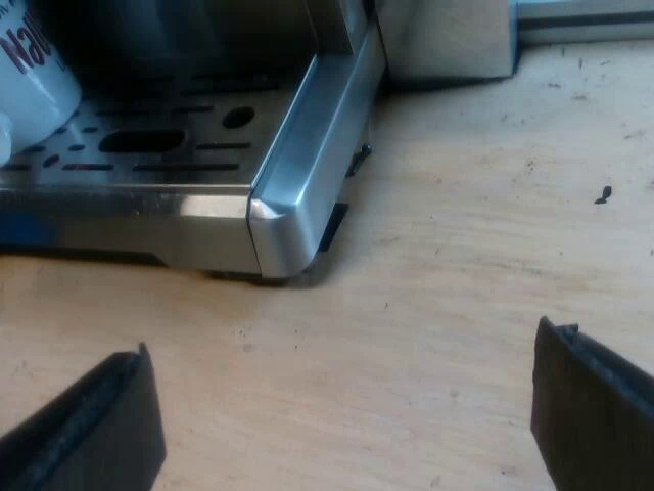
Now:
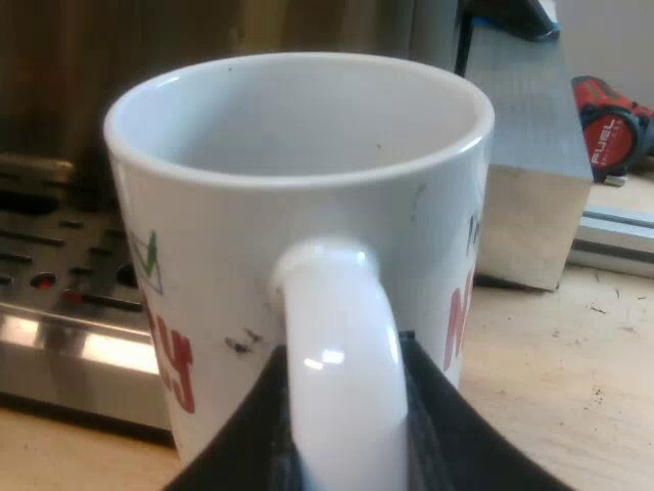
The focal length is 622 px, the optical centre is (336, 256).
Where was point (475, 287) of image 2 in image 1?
[434, 90]
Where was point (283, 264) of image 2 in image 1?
out of view
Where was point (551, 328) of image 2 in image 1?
[501, 114]
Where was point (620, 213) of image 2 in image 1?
out of view
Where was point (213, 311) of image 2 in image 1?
out of view
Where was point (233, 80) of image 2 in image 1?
out of view
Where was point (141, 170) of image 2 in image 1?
out of view
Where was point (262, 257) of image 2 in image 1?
out of view
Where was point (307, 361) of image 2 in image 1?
out of view
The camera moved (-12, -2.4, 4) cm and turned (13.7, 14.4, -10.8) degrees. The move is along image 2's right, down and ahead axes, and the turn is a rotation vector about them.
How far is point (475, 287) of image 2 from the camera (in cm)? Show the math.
Same point in image 1: (434, 90)
Lens distortion: small
With the camera's turn undone = (434, 90) rotated by (-13.7, -14.4, 10.8) degrees = (291, 249)
Parallax in x = 291 - 475 = -184 px
Pixels from centre = 291 - 336 = -45 px
Depth = (focal length × move right - pixels from centre × move ahead) / parallax = (622 × (-12) - (-45) × 4) / (-184) = (-7464 - (-180)) / (-184) = -7284 / (-184) = 39.6 cm
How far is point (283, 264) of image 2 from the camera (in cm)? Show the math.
Same point in image 1: out of view, so can't triangulate
Depth ≈ 11.0 cm
